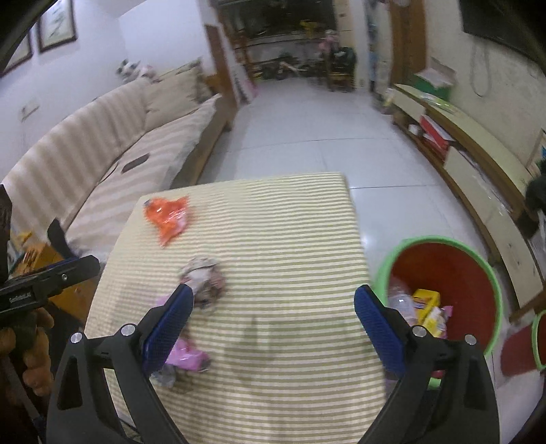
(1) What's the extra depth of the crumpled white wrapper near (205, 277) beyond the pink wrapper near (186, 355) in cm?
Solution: I'd say 7.0cm.
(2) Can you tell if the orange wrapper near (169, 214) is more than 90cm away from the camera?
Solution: Nope.
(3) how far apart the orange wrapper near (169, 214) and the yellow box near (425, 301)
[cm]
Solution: Best guess: 54.7cm.
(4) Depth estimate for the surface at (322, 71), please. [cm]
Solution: It's 265.0cm away.
